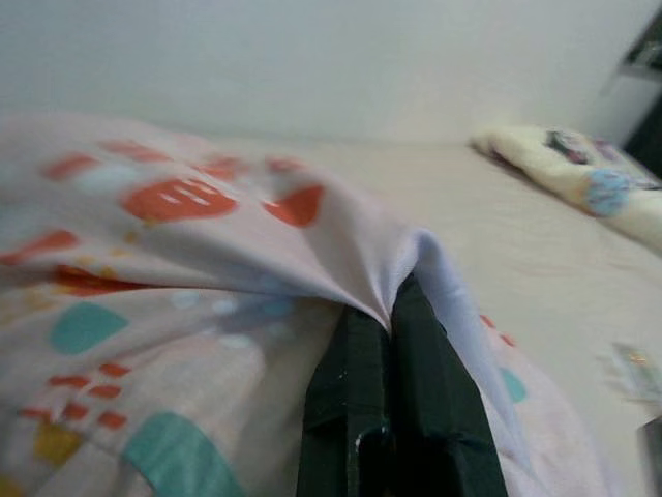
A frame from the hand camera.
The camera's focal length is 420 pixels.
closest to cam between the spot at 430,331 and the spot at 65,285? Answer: the spot at 430,331
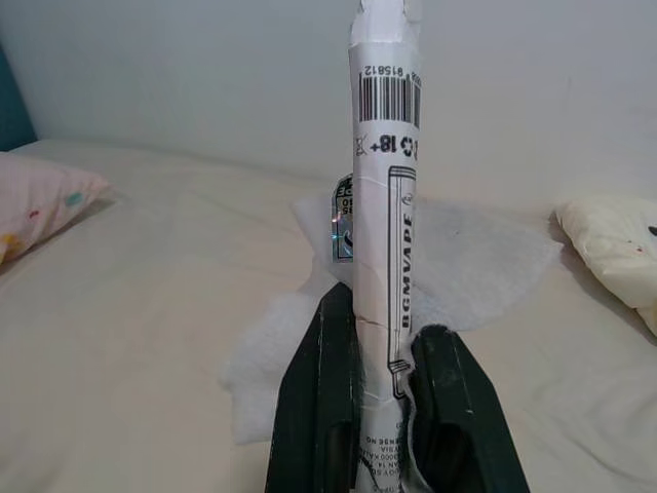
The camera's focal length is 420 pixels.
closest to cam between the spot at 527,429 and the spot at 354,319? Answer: the spot at 354,319
